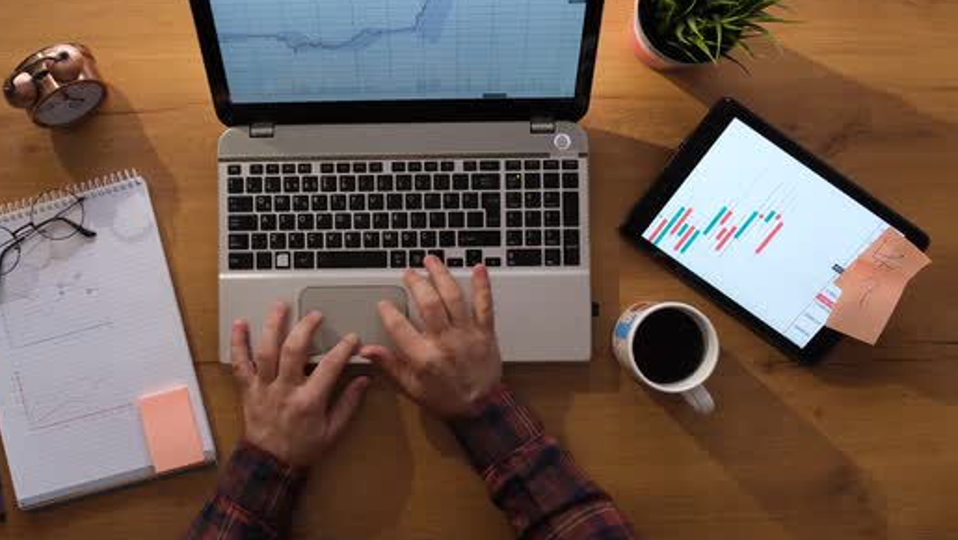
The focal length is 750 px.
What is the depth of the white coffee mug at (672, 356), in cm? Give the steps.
Opposite edges: (694, 307), (694, 410)
Actual span ~ 10.7 cm
Span in the image = 410 - 307 = 103 px
Depth = focal length * actual span / span in the image = 750 * 10.7 / 103 = 77.9 cm
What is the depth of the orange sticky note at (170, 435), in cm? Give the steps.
Opposite edges: (161, 390), (181, 469)
Actual span ~ 9.0 cm
Span in the image = sqrt((181 - 161)**2 + (469 - 390)**2) = 81 px
Depth = focal length * actual span / span in the image = 750 * 9.0 / 81 = 83.3 cm
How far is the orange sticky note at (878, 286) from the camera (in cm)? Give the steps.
Opposite edges: (903, 234), (836, 331)
Actual span ~ 12.8 cm
Span in the image = sqrt((903 - 836)**2 + (331 - 234)**2) = 118 px
Depth = focal length * actual span / span in the image = 750 * 12.8 / 118 = 81.4 cm
